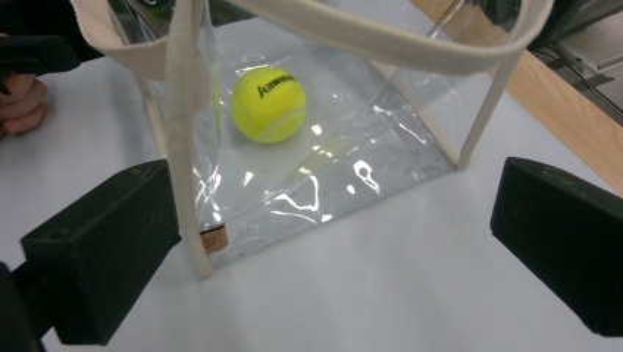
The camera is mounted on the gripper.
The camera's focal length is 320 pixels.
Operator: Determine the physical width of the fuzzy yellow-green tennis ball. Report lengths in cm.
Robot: about 6.3 cm
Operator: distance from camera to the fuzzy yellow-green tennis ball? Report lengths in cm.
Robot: about 25.7 cm
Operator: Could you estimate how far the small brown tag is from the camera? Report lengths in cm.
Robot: about 21.2 cm
